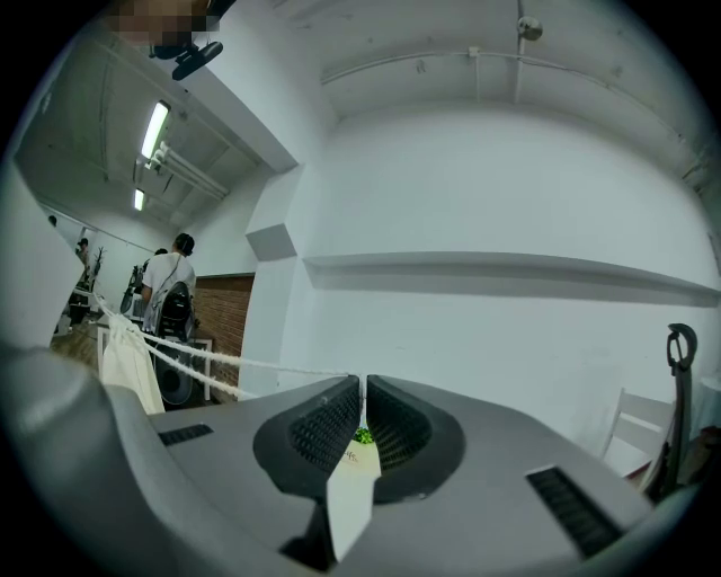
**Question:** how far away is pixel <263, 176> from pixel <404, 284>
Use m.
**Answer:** 2.18 m

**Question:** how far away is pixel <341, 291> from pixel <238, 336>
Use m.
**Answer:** 1.18 m

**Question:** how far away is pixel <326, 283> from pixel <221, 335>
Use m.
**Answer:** 1.45 m

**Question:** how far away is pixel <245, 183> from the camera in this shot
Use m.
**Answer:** 1.93 m

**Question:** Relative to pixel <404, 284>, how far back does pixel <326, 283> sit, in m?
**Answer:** 0.19 m

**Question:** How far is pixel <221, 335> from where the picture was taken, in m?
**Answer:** 1.50 m

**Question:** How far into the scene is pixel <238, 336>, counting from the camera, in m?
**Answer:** 1.37 m

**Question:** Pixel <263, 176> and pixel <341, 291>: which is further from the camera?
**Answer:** pixel <263, 176>

